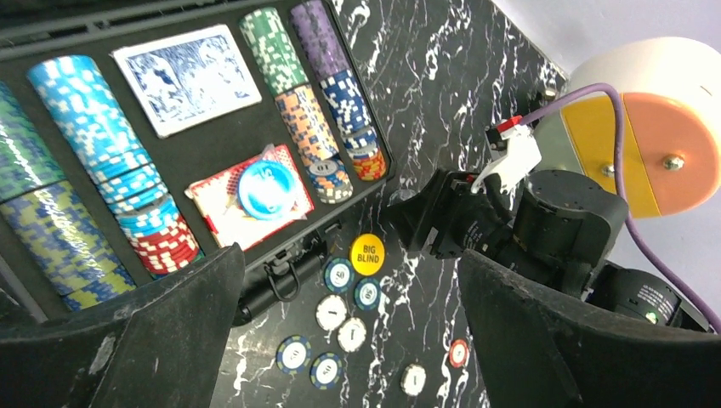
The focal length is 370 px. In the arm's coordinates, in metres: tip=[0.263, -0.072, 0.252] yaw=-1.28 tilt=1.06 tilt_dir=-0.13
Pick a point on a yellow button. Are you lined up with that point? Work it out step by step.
Yellow button: pixel (366, 248)
Where the gripper would land, going straight down: (220, 237)
Gap right in the image ≈ 0.191 m
Gap up in the image ≈ -0.018 m
Image right, in the arm's axes = (cos(yaw), sin(yaw)) = (cos(-1.28), sin(-1.28)) = (0.287, -0.958)
Image up, in the arm's axes = (-sin(yaw), cos(yaw)) = (0.958, 0.287)
Move = gap right × image right + gap up × image up = 0.191 × (0.287, -0.958) + (-0.018) × (0.958, 0.287) = (0.038, -0.188) m
Goal = tip + move = (0.263, -0.072) + (0.038, -0.188) = (0.301, -0.260) m
Distance to move = √(0.038² + (-0.188)²) = 0.192 m
Lined up (within 0.02 m)? 0.192 ≥ 0.02, so no
